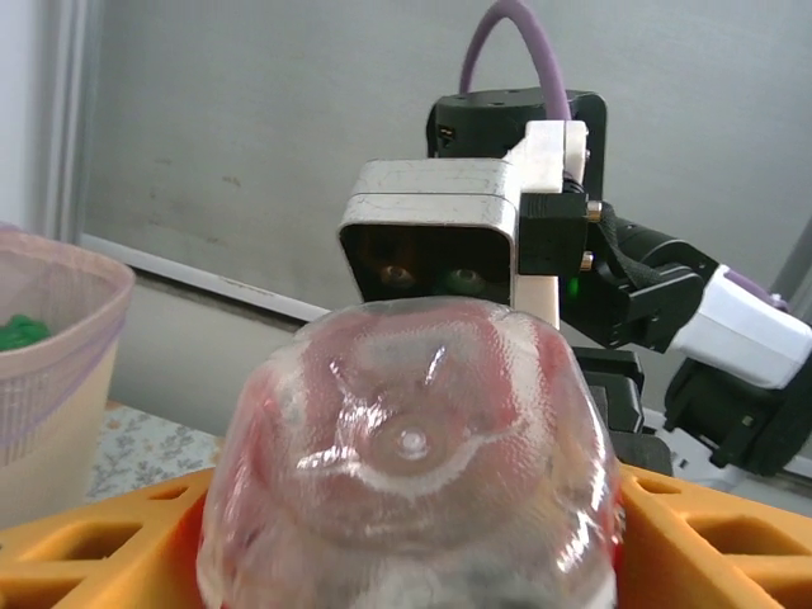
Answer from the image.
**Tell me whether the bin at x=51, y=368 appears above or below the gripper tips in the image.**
Above.

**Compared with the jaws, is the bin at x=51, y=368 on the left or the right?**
Left.

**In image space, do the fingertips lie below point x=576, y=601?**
No.

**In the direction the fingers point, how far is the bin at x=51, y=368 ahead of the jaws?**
0.233 metres.

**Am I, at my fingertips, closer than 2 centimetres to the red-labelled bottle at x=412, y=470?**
No.

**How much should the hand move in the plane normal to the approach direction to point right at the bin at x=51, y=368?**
Left: 0.259 metres, then down: 0.125 metres.

